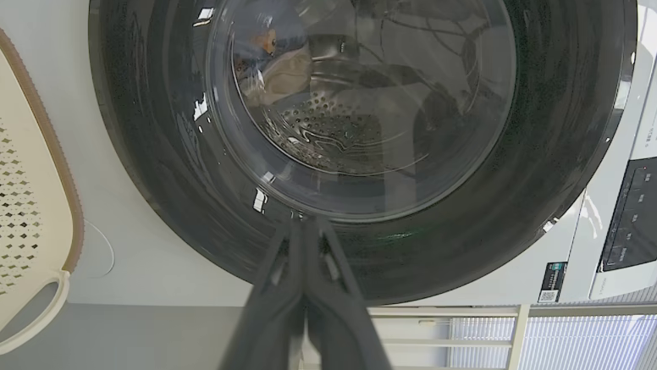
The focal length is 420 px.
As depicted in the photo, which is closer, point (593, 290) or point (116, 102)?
point (116, 102)

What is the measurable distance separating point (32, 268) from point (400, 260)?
0.368 meters

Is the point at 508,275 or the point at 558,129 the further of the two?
the point at 508,275

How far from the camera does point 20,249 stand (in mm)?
415

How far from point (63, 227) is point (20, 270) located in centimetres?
5.5

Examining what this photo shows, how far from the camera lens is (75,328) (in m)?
0.586

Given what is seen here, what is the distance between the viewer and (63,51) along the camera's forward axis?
14.42 inches

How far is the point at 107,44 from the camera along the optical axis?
323 millimetres

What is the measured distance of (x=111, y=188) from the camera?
0.445 meters

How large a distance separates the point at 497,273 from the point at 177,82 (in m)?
0.383

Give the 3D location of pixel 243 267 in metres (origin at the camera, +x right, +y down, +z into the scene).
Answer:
(-0.088, 0.084, 0.424)

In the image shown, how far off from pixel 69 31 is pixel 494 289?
510 mm

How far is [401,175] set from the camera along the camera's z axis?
0.412 m

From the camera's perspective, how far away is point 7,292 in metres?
0.380

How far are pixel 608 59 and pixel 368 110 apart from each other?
0.194m

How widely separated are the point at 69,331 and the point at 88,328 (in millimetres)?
44

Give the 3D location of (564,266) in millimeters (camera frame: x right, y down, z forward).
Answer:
(251, 87, 451)

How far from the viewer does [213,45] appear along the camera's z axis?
364 millimetres

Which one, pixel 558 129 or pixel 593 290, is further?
pixel 593 290

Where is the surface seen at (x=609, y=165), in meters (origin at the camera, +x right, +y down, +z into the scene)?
(0.256, -0.018, 0.380)

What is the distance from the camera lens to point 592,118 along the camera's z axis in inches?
12.77
